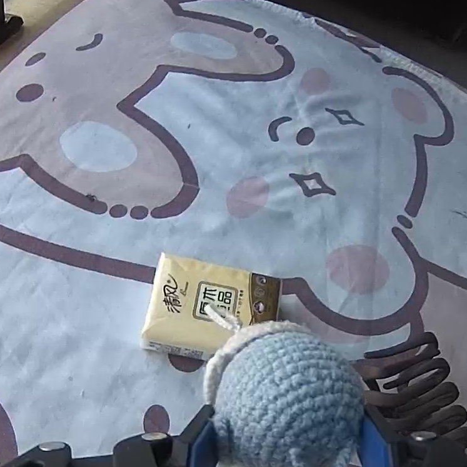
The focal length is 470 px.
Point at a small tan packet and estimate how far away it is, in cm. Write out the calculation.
Position in the image: (181, 327)
Edge pixels: (201, 359), (222, 266)
Size in the image = sqrt((222 - 201)**2 + (359 - 266)**2) = 95 px
Actual size ~ 5.5 cm
Distance = focal length * actual size / size in the image = 470 * 5.5 / 95 = 27.2 cm
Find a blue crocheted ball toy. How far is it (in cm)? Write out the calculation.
Position in the image: (285, 394)
Edge pixels: (214, 418), (362, 412)
Size in the image = sqrt((362 - 214)**2 + (418 - 412)**2) = 148 px
Actual size ~ 4.4 cm
Distance = focal length * actual size / size in the image = 470 * 4.4 / 148 = 14.0 cm
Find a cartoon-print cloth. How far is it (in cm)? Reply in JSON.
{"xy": [181, 115], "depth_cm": 34.8}
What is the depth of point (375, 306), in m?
0.33
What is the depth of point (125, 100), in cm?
33.9
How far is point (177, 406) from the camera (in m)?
0.26
